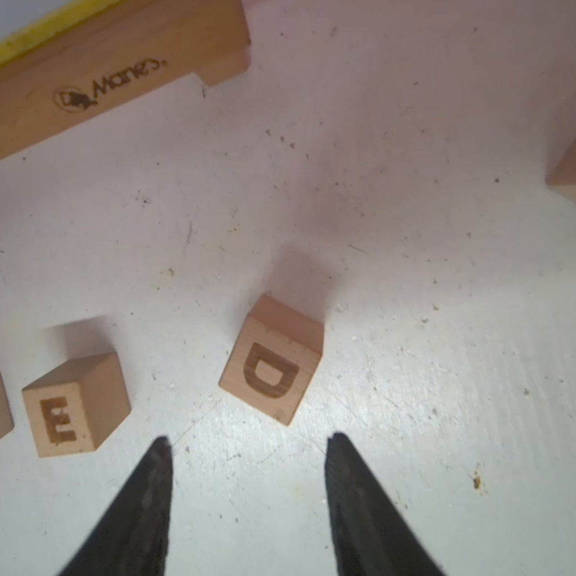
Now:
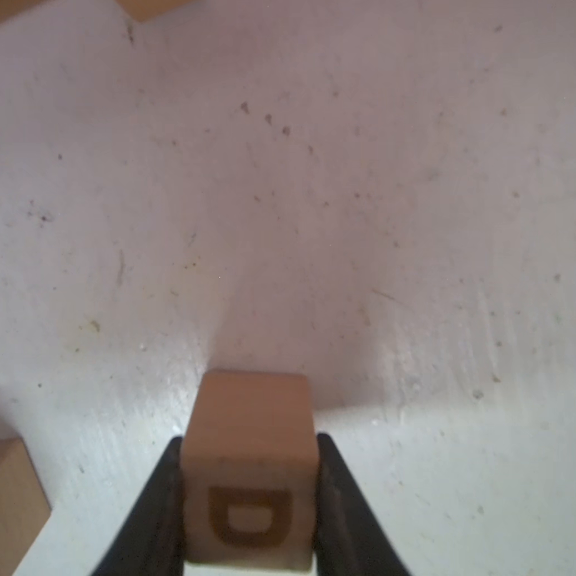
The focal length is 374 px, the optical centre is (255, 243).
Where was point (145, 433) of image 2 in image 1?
[198, 349]
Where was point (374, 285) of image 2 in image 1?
[350, 242]
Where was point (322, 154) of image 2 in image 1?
[314, 159]
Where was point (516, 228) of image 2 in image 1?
[438, 202]
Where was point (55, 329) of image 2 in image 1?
[145, 274]
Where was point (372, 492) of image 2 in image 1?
[355, 397]
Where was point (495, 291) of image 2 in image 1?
[429, 245]
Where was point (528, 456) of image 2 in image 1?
[464, 367]
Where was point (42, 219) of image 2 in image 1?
[144, 202]
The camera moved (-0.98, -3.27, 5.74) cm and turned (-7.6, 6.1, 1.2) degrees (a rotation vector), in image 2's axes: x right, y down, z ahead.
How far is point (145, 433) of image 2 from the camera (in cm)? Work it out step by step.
In image 1: (198, 349)
Lens distortion: small, but non-square pixels can throw off triangulation
Depth ≈ 12.0 cm
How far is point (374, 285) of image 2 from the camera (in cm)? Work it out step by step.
In image 1: (350, 242)
Lens distortion: small
With the camera's turn undone = (350, 242) rotated by (7.6, -6.1, -1.2) degrees = (309, 191)
Parallax in y = 191 - 285 = -94 px
Pixels from centre = 191 - 243 = -52 px
Depth = (focal length * move down - pixels from centre * move ahead) / parallax = (374 * (-3.27) - (-52) * 5.74) / (-94) = (-1222.98 - (-298.48)) / (-94) = -924.5 / (-94) = 9.8 cm
